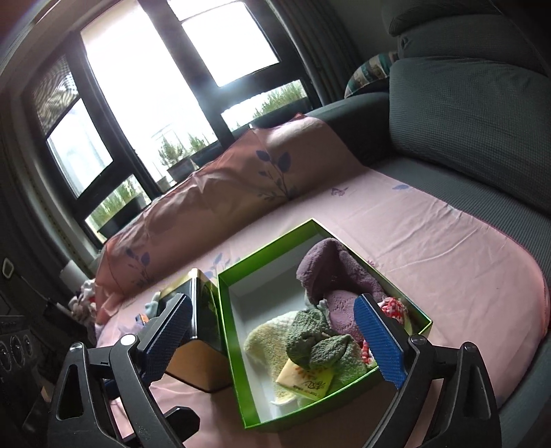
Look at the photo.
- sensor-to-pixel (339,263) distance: 10.8 inches
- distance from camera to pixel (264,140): 24.5 inches
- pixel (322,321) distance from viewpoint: 8.2 inches
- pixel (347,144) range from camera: 24.6 inches
